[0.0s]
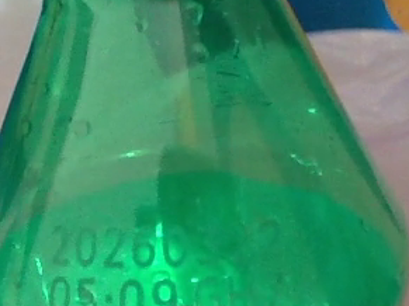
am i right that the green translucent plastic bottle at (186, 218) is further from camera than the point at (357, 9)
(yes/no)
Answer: No
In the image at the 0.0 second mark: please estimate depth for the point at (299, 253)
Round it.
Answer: Around 0.06 meters
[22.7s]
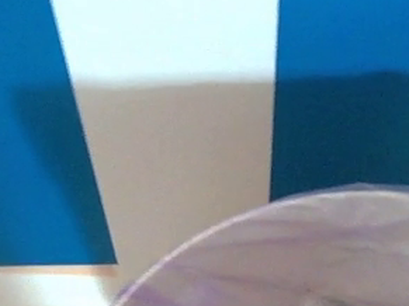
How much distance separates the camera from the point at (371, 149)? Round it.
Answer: Around 0.37 meters
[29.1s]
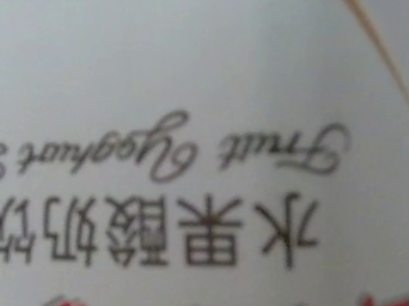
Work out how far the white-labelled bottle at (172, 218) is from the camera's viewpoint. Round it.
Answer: Around 0.05 meters
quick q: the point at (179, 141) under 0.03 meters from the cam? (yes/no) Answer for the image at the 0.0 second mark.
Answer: No
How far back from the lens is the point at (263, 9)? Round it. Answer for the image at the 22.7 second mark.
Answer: Around 0.31 meters
